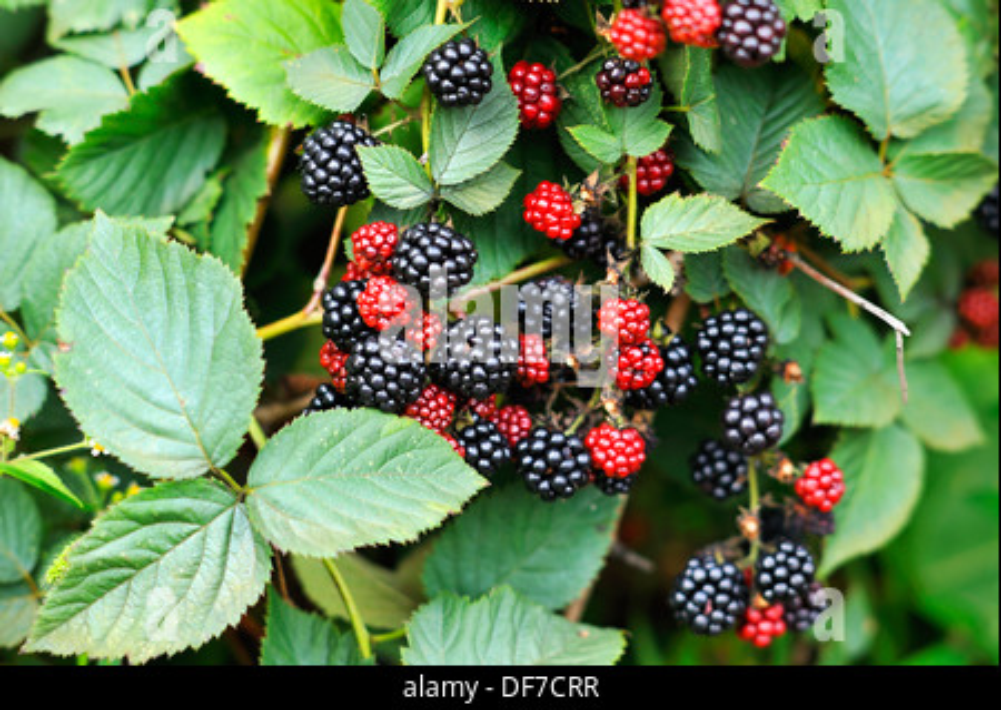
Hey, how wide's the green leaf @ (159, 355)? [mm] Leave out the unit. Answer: 49
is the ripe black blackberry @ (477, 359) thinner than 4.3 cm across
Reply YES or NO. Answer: YES
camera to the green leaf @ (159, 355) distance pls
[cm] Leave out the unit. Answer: 32.0
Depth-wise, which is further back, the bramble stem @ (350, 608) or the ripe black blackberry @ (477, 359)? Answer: bramble stem
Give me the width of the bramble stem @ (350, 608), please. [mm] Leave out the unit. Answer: 3
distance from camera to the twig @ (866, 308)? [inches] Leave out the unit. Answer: 13.2
